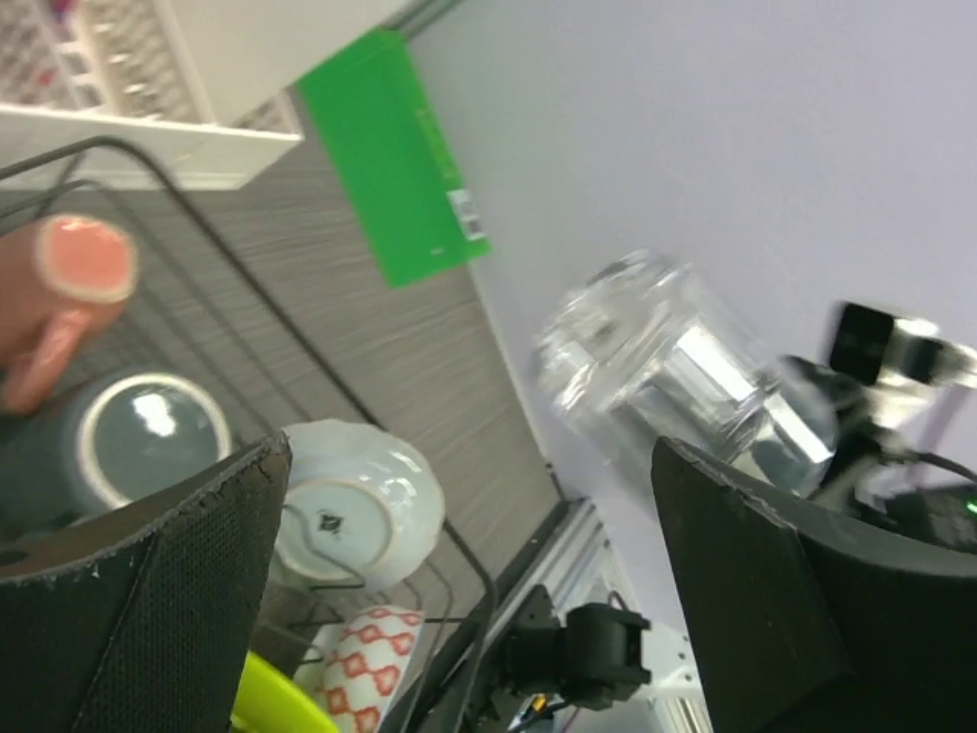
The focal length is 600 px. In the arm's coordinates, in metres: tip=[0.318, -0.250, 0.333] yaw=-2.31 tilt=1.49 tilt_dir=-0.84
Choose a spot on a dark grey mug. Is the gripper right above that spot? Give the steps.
Dark grey mug: at (124, 435)
Going straight down, the gripper lands at: (1, 605)
Gap right in the image ≈ -0.009 m (measured in the arm's xy plane; from this camera angle, the point appears right of the landing spot)
Gap up in the image ≈ 0.061 m
Image right, in the arm's axes = (cos(yaw), sin(yaw)) = (cos(-2.31), sin(-2.31)) = (-0.674, -0.739)
Image up, in the arm's axes = (-sin(yaw), cos(yaw)) = (0.739, -0.674)
Move = gap right * image right + gap up * image up = -0.009 * (-0.674, -0.739) + 0.061 * (0.739, -0.674) = (0.051, -0.034) m
Goal = tip + move = (0.318, -0.250) + (0.051, -0.034) = (0.369, -0.284) m
Length of the move = sqrt(0.051^2 + (-0.034)^2) = 0.061 m
Lined up (within 0.02 m)? 0.061 >= 0.02, so no
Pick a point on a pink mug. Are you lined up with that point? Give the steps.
Pink mug: at (69, 266)
Going straight down, the gripper lands at: (1, 605)
Gap right in the image ≈ -0.059 m (measured in the arm's xy plane; from this camera angle, the point appears right of the landing spot)
Gap up in the image ≈ 0.126 m
Image right, in the arm's axes = (cos(yaw), sin(yaw)) = (cos(-2.31), sin(-2.31)) = (-0.674, -0.739)
Image up, in the arm's axes = (-sin(yaw), cos(yaw)) = (0.739, -0.674)
Move = gap right * image right + gap up * image up = -0.059 * (-0.674, -0.739) + 0.126 * (0.739, -0.674) = (0.133, -0.041) m
Goal = tip + move = (0.318, -0.250) + (0.133, -0.041) = (0.451, -0.291) m
Length of the move = sqrt(0.133^2 + (-0.041)^2) = 0.139 m
Lined up (within 0.02 m)? 0.139 >= 0.02, so no
